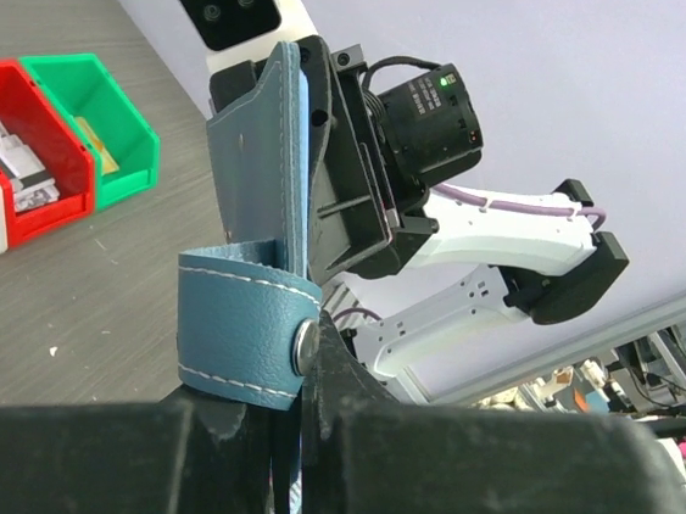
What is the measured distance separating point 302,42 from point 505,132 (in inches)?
25.57

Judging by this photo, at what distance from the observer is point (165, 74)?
2.919 feet

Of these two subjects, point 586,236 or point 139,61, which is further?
point 139,61

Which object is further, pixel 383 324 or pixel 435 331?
pixel 383 324

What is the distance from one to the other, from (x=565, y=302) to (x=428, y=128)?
0.302 m

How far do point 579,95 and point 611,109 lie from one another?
1.81 inches

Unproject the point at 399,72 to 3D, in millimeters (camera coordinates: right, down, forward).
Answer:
(85, -287, 826)

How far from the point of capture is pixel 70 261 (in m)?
0.559

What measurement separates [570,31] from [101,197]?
0.659m

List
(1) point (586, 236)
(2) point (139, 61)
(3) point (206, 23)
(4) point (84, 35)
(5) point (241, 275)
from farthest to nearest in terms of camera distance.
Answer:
(2) point (139, 61) → (4) point (84, 35) → (1) point (586, 236) → (3) point (206, 23) → (5) point (241, 275)

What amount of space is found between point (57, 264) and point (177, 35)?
0.540 m

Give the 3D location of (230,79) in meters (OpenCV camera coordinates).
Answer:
(-0.051, -0.080, 0.234)

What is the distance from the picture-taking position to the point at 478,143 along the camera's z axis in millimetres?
321

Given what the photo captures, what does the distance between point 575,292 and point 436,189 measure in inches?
7.65

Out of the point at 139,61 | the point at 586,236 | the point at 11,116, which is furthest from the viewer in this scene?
the point at 139,61

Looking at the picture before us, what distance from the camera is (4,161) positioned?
52.2cm

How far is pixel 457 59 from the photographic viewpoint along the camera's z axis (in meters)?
0.797

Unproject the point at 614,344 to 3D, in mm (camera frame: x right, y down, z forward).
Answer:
(425, 137, 871)

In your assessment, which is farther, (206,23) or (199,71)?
(199,71)

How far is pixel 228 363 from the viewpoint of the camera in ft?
0.291

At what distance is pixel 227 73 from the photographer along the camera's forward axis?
0.771 ft

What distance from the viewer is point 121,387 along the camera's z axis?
1.757 feet

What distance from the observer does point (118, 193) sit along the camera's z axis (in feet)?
2.044
